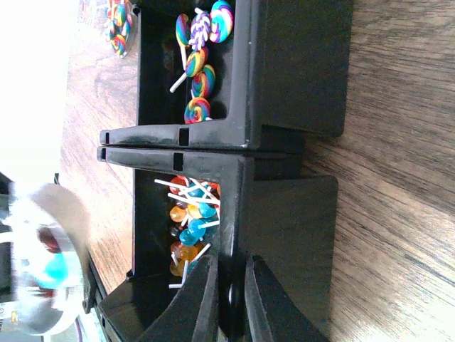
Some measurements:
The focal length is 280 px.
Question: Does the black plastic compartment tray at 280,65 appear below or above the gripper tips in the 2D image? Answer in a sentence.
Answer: The black plastic compartment tray at 280,65 appears above the gripper tips in the 2D image.

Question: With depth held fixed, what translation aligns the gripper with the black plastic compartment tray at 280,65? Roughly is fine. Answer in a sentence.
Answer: Jog 18 mm right and 63 mm up.

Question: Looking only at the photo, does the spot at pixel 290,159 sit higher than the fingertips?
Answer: Yes.

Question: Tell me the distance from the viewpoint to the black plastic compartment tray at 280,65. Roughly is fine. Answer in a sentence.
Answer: Its depth is about 100 mm.

